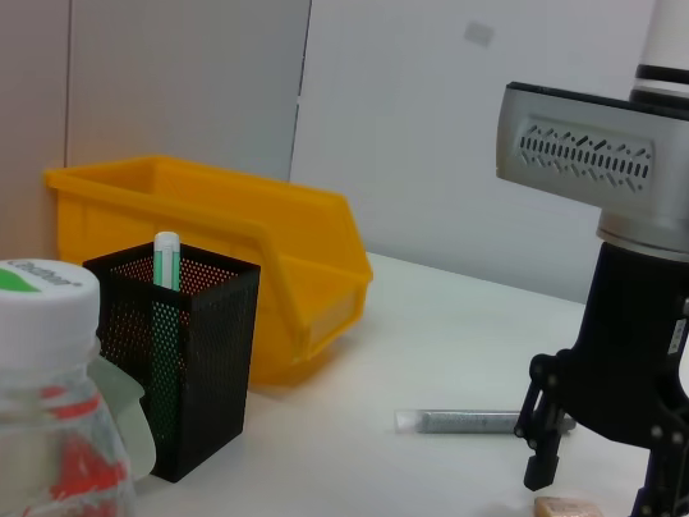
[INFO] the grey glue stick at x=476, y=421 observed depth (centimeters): 52.1
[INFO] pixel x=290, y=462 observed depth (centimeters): 45.7
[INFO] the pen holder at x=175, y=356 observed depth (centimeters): 39.9
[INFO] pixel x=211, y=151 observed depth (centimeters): 77.4
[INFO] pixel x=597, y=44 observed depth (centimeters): 82.9
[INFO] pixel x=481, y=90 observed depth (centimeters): 87.4
